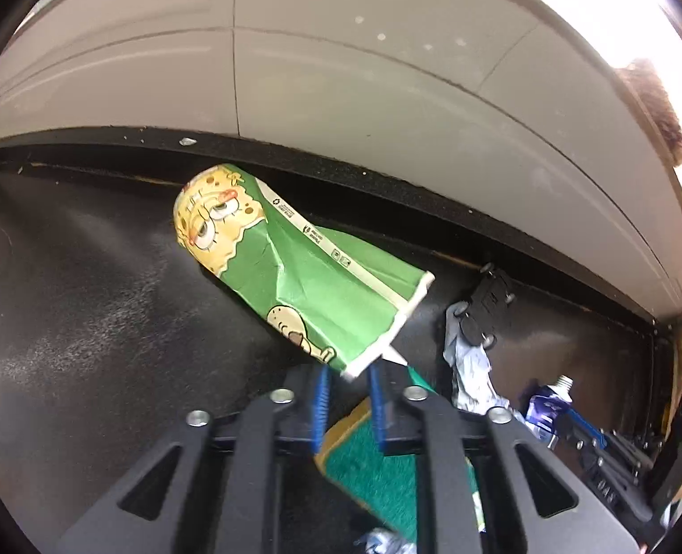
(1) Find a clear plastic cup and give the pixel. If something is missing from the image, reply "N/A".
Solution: N/A
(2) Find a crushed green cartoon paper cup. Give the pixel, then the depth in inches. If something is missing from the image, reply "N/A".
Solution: x=295, y=271, 4 inches
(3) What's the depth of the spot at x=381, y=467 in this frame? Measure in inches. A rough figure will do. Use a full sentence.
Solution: The spot at x=381, y=467 sits 4 inches from the camera.
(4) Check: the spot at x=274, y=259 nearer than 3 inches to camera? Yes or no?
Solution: no
